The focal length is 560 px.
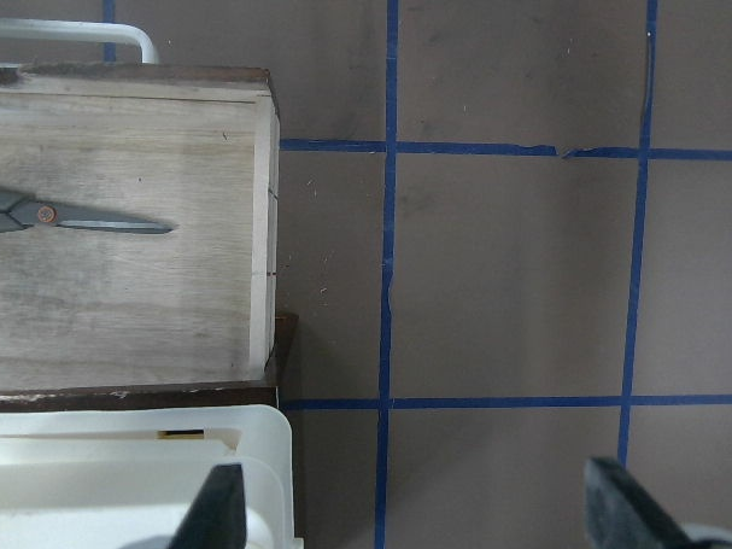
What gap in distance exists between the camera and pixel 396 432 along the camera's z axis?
53.6 centimetres

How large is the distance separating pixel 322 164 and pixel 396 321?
15.9cm

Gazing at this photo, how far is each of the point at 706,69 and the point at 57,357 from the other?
0.599 metres

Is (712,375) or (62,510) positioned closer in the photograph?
(62,510)

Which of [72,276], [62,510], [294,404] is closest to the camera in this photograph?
[62,510]

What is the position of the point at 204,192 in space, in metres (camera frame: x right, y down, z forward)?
(-0.111, -0.056, 0.384)

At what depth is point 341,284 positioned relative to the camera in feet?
1.696

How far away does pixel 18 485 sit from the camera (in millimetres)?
233

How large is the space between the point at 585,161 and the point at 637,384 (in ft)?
0.735

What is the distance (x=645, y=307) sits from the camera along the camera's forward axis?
541 millimetres

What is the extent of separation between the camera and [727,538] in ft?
1.882

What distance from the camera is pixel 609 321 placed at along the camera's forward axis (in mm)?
540

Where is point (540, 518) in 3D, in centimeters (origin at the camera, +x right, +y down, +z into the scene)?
(17.4, 24.2, 55.6)

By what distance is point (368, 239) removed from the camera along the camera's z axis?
1.687 ft

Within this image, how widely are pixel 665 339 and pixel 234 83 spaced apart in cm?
46.4

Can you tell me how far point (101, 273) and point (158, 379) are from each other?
8.1 centimetres

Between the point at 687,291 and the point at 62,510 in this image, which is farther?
the point at 687,291

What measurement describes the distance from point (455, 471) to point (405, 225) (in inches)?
9.58

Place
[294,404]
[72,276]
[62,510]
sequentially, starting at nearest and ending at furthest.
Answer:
[62,510] → [72,276] → [294,404]

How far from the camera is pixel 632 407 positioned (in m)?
0.551

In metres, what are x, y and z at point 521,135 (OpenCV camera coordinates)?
(0.143, -0.128, 0.514)

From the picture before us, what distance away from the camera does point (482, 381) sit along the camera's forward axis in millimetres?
537

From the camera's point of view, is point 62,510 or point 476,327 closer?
point 62,510
